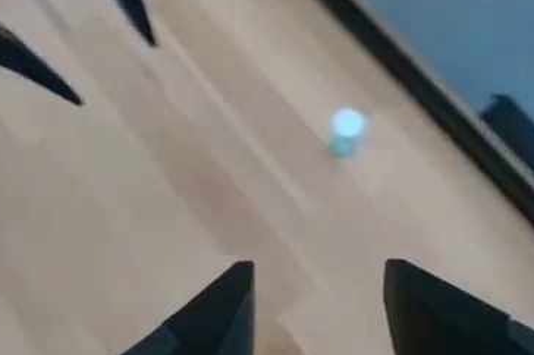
Would moving the gripper 0.2 meters in its pointing direction leave it still before the small bottle located at (x=348, y=122)?

yes

Left or right: where is the small bottle located at (x=348, y=122) relative to the jaws? Tell me briefly.

Right, no doubt.

